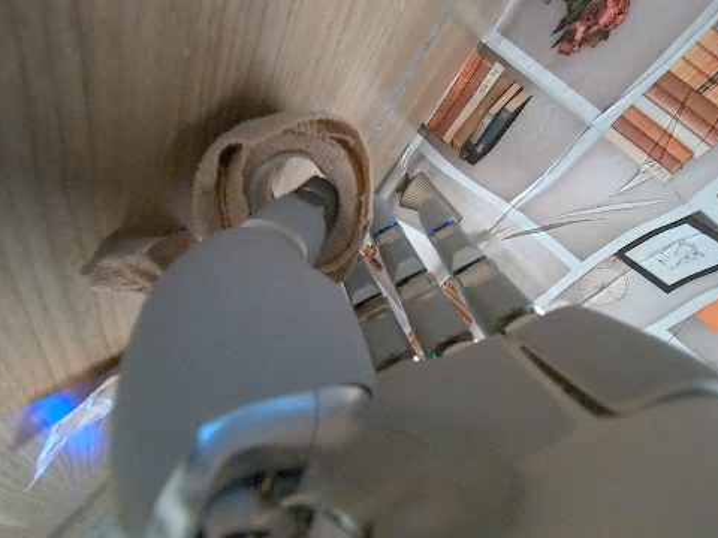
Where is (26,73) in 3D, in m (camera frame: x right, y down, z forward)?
(-0.068, -0.036, 0.067)

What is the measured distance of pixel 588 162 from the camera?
0.499 metres

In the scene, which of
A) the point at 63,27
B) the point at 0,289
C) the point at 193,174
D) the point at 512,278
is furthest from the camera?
the point at 512,278

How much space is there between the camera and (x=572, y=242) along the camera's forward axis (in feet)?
1.881

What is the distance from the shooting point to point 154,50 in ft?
0.282

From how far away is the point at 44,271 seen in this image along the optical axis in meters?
0.104

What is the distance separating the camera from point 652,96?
44.0 centimetres

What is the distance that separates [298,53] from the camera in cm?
14.0

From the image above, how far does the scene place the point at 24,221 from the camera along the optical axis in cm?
8.8

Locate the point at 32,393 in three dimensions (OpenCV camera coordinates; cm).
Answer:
(-14.9, 5.2, 14.6)

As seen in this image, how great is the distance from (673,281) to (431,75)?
48.7cm

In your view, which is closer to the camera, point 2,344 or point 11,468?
point 2,344

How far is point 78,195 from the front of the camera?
9.6cm

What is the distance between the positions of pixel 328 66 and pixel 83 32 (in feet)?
0.385

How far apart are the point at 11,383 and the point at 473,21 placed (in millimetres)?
459

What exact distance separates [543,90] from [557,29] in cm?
6.7

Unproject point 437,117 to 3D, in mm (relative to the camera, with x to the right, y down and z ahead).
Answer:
(131, -235, 571)

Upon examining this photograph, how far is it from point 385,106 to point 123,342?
26.7cm

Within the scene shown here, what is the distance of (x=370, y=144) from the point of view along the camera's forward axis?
1.197 ft

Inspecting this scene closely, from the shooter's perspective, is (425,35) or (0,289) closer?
(0,289)

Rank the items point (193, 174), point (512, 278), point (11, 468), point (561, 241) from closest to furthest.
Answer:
point (193, 174), point (11, 468), point (561, 241), point (512, 278)

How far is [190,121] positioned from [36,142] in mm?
46

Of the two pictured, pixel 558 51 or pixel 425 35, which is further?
pixel 558 51
